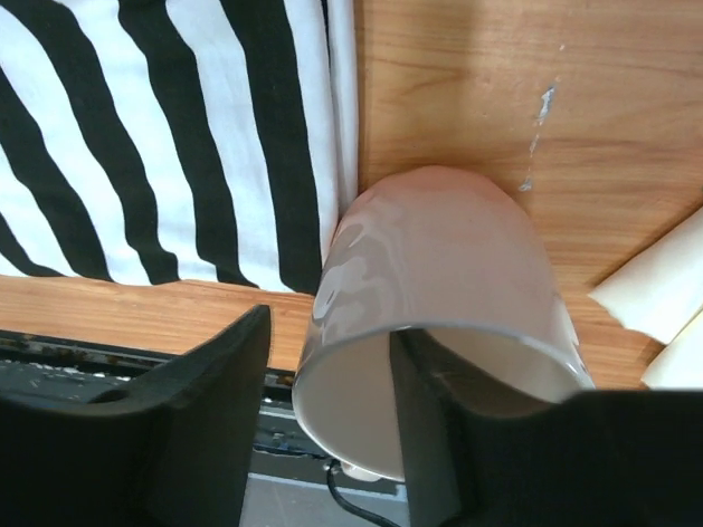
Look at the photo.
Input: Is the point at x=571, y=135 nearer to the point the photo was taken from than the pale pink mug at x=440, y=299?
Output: No
